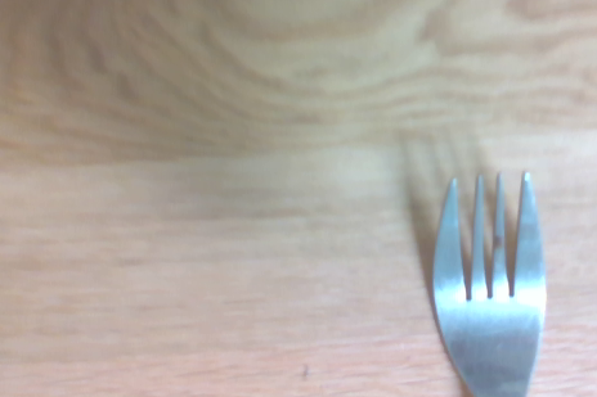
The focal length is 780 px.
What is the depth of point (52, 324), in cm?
20.2
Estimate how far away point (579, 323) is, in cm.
20.2
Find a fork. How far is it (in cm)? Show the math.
Location: (492, 323)
Edges: (434, 286), (544, 286)
Size in the image = 544 − 434 = 110 px
Real size ≈ 2.8 cm
Depth = focal length × real size ÷ size in the image = 780 × 2.8 ÷ 110 = 19.9 cm
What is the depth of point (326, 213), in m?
0.203
